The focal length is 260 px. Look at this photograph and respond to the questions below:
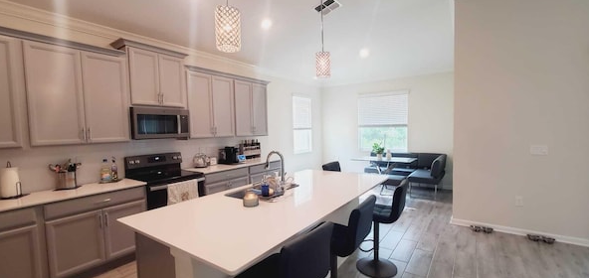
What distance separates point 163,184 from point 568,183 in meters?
4.67

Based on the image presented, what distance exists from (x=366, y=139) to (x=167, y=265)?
18.7 ft

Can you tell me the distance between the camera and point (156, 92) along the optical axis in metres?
3.34

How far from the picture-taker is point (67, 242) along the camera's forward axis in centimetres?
245

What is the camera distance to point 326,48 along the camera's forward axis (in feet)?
15.8

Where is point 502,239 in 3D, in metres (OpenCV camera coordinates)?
(2.47, 1.20, 3.04)

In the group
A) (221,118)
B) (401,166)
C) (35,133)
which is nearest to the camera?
(35,133)

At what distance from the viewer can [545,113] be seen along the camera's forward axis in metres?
2.98

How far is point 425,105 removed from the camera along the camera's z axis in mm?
5738

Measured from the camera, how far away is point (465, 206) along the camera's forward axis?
137 inches

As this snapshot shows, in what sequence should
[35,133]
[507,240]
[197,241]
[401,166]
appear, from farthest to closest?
1. [401,166]
2. [507,240]
3. [35,133]
4. [197,241]

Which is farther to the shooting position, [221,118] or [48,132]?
[221,118]

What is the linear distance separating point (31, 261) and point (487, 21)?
17.6 feet

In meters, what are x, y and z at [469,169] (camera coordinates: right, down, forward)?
(2.33, 0.40, 3.44)

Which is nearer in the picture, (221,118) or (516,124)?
(516,124)

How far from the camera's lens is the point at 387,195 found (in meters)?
5.13

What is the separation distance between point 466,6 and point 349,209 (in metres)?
2.99

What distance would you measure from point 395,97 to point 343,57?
1795 millimetres

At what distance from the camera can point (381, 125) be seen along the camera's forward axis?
6375 millimetres

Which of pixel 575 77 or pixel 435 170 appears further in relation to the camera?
pixel 435 170

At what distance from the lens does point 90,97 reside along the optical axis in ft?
9.25

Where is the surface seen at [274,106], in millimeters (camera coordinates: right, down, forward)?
(-437, -708, 5737)

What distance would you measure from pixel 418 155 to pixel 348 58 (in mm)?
2612
